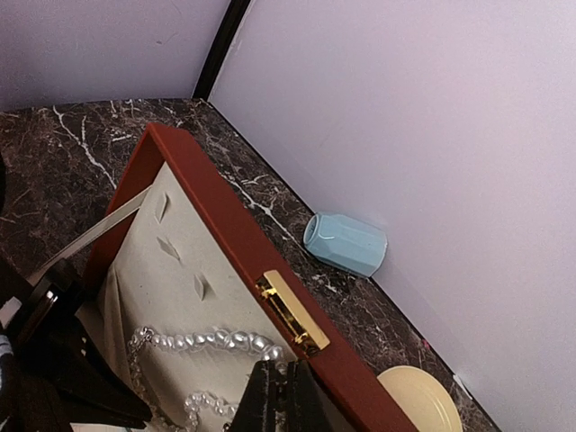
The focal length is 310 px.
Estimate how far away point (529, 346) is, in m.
0.35
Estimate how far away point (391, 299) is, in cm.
51.2
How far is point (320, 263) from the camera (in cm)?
47.3
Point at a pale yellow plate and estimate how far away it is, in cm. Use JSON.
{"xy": [420, 396], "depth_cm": 34.9}
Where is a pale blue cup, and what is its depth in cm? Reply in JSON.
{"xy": [346, 243], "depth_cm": 43.0}
